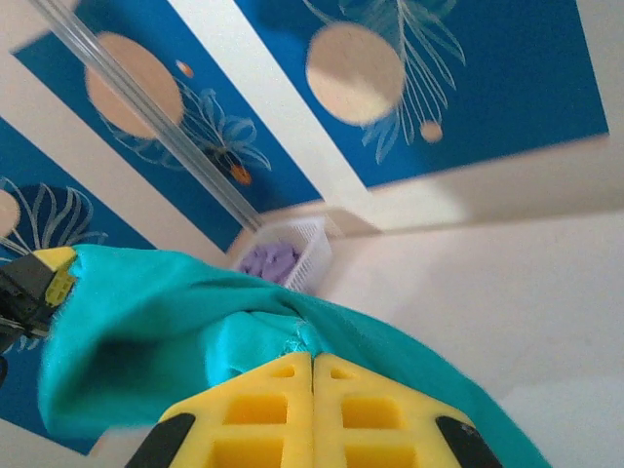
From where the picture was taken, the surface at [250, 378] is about three inches away.
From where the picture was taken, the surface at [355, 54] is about twenty-three inches away.
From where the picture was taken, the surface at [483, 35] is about twenty inches away.
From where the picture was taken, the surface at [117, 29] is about thirty-one inches away.
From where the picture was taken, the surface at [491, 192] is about twenty-seven inches away.
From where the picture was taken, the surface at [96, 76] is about thirty-three inches away.
